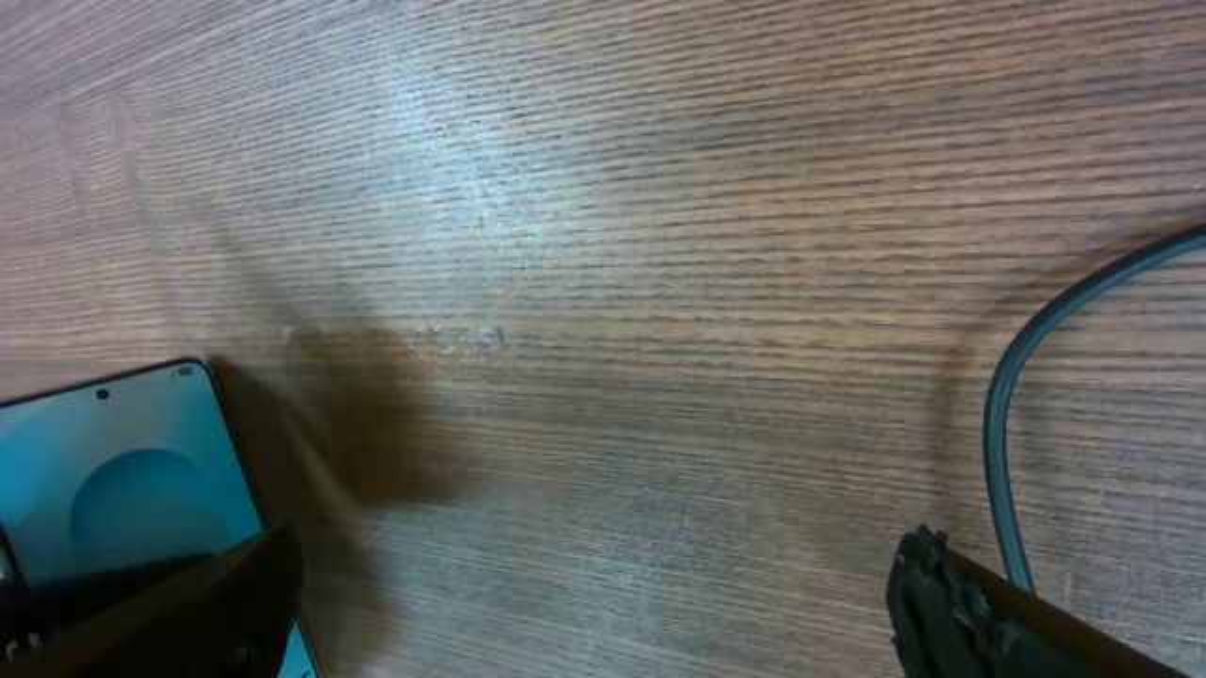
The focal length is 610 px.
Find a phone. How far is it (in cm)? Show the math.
Pixel: (127, 492)
Edges: (102, 379), (139, 565)
Size in pixels = sqrt((139 - 102)^2 + (565 - 379)^2) = 190 px
Real size ≈ 5.9 cm
Depth = focal length * real size / size in pixels = 610 * 5.9 / 190 = 18.9 cm
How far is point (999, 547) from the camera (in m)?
0.131
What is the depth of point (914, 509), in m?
0.136
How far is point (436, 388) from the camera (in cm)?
18.4
